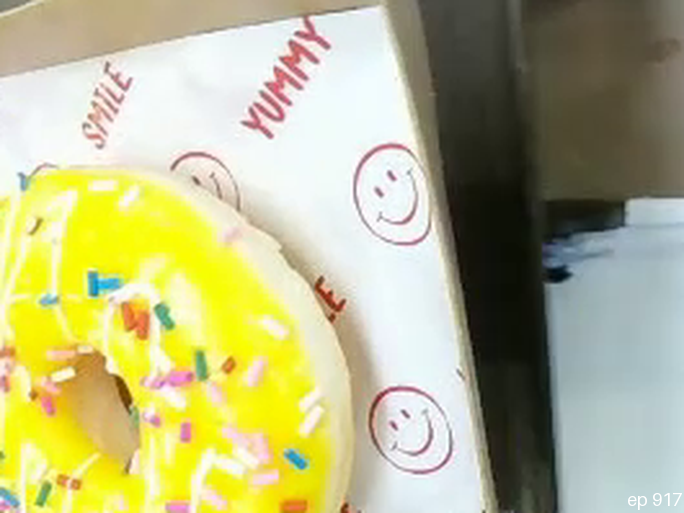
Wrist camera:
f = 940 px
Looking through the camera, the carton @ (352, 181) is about 16.8 cm away.
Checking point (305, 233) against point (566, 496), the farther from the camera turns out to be point (566, 496).
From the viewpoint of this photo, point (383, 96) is 16.3 cm away.
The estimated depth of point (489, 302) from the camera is 19.6 cm.
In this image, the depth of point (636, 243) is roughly 40.2 cm.
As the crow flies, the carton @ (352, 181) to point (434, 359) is 3.5 cm.
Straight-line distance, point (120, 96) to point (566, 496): 32.9 cm.
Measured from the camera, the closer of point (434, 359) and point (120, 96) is point (434, 359).
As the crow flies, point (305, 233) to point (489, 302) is 4.6 cm.
